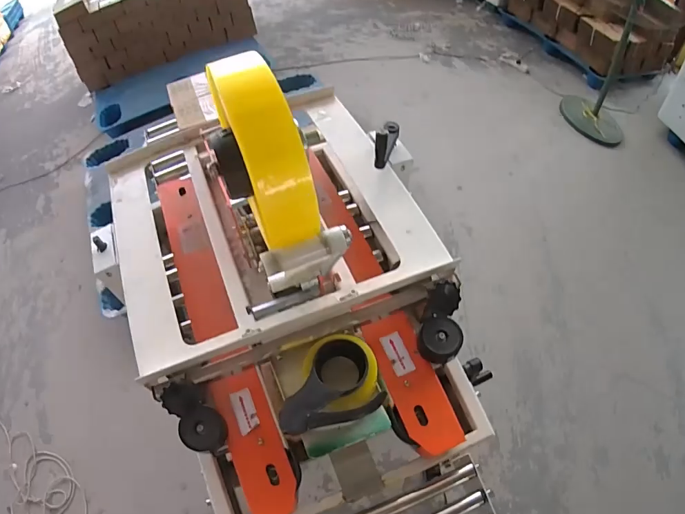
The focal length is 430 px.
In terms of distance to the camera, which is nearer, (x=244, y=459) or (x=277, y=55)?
(x=244, y=459)

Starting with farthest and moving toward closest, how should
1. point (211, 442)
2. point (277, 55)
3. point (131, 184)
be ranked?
point (277, 55) → point (131, 184) → point (211, 442)

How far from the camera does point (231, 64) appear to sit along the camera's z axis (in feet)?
1.109

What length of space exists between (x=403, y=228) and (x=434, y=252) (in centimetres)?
6.6

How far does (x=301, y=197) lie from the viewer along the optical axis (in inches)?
13.48

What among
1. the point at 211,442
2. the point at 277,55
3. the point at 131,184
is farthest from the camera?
the point at 277,55

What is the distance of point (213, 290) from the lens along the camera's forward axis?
0.778 meters

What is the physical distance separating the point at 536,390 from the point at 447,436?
81.1 cm

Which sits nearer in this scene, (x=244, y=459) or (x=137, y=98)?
(x=244, y=459)

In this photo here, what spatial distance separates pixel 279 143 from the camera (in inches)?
12.73

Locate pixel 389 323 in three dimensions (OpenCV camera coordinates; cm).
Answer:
(8.0, 11.2, 71.6)

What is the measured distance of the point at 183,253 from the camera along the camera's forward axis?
0.821 meters

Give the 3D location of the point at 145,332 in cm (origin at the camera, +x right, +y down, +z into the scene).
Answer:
(-30.9, 11.1, 61.1)

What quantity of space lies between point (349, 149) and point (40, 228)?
160.4 centimetres

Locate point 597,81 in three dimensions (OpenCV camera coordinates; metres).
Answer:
(1.732, -1.259, 2.333)

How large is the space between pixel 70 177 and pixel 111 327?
3.199 feet

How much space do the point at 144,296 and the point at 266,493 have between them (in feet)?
1.231

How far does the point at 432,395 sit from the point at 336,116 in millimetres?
590

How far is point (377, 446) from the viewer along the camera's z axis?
120.6 centimetres

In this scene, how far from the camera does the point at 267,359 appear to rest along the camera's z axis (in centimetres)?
64.1

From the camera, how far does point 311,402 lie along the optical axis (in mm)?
548

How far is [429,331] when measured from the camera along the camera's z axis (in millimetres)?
705
